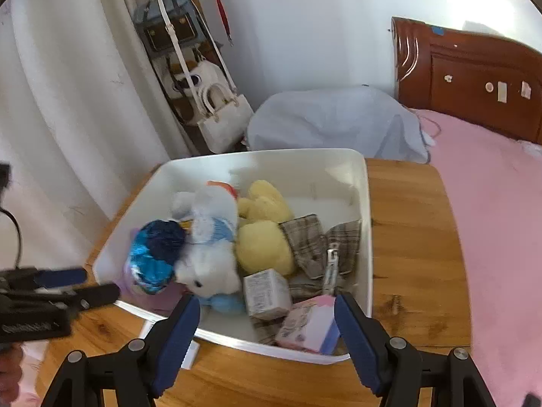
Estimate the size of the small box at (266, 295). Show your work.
True size ~ 5.0 cm
Endpoints: (261, 271), (272, 320)
Size in pixels = sqrt((272 - 261)**2 + (320 - 271)**2) = 50 px
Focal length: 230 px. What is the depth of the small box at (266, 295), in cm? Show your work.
Distance from the camera = focal length * true size / size in pixels = 230 * 5.0 / 50 = 23.0 cm
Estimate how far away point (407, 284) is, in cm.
23.0
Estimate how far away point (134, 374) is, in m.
0.055
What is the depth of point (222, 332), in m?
0.250
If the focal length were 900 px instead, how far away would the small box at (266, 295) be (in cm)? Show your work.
Distance from the camera = focal length * true size / size in pixels = 900 * 5.0 / 50 = 90.0 cm
